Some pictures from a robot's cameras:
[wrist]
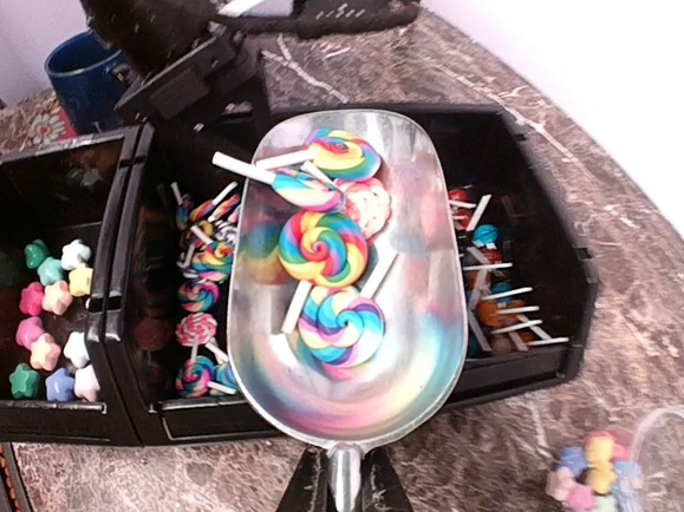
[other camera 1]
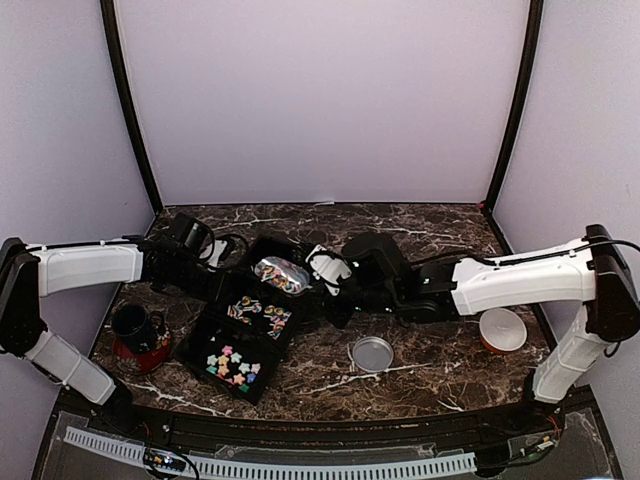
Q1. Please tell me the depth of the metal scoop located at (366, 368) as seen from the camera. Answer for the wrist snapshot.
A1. about 10.2 cm

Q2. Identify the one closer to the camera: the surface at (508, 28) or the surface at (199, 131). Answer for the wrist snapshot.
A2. the surface at (199, 131)

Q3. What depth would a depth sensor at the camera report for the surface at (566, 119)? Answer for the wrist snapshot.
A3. about 48.2 cm

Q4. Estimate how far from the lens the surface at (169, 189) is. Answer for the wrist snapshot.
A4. about 24.3 cm

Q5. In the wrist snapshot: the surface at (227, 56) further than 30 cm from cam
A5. no

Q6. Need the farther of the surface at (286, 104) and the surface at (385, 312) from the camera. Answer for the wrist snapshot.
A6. the surface at (286, 104)

